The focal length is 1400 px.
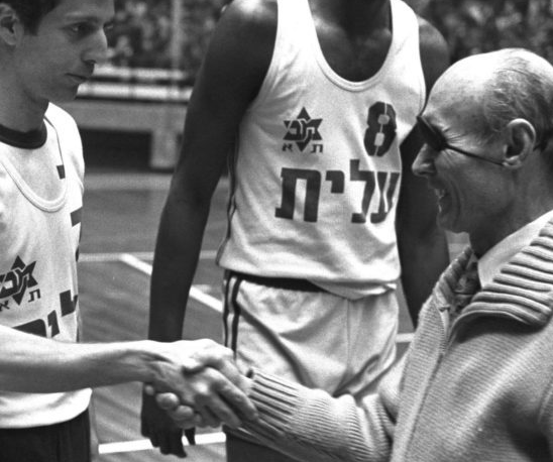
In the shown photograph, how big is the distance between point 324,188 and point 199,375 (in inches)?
32.7

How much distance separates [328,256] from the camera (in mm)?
2936

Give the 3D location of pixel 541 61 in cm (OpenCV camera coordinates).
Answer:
(36, -23, 188)

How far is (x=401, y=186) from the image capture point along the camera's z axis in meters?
3.16

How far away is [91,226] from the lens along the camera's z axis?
13.6 meters

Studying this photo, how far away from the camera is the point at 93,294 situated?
10055 millimetres

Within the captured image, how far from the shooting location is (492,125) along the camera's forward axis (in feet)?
5.96

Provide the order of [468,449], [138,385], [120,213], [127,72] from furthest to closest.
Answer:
1. [127,72]
2. [120,213]
3. [138,385]
4. [468,449]

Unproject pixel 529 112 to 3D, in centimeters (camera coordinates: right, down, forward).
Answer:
(33, -16, 182)

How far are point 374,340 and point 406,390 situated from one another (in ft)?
3.43

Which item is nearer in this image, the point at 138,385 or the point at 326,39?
the point at 326,39

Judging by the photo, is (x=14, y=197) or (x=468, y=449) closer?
(x=468, y=449)

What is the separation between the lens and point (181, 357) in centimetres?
224

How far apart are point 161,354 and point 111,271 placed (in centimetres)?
887

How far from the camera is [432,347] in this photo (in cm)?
194

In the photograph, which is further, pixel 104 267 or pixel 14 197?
pixel 104 267

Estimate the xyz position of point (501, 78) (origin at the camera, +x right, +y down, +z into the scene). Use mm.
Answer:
(295, -201, 1825)

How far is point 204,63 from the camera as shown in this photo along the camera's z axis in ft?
9.64

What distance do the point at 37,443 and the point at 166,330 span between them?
1.63ft

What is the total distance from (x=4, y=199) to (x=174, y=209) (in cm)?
60

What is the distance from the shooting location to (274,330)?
2910mm

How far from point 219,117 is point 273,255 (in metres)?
0.31

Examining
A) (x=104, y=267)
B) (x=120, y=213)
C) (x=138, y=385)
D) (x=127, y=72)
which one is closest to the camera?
(x=138, y=385)
